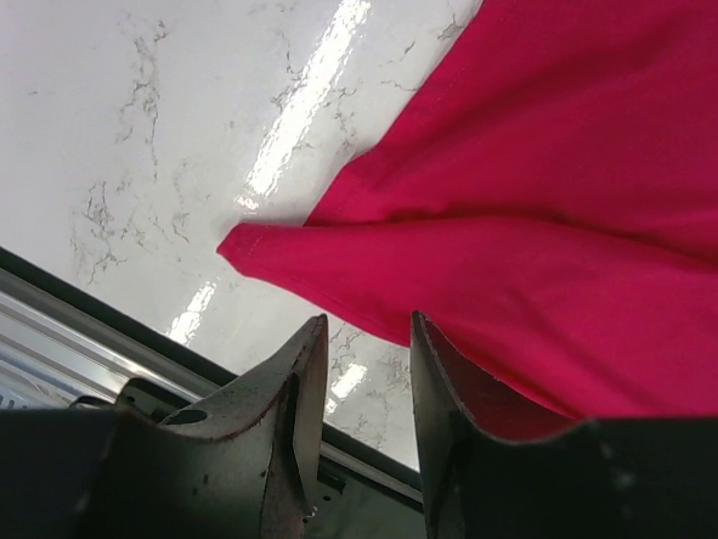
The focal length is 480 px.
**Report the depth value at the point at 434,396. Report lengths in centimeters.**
9.3 centimeters

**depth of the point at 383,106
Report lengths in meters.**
0.259 meters

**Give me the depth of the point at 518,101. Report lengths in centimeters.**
24.6 centimeters

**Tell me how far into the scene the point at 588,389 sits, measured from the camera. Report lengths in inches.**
12.9 inches

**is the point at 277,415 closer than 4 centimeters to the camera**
No

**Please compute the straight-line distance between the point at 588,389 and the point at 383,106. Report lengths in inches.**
9.4 inches

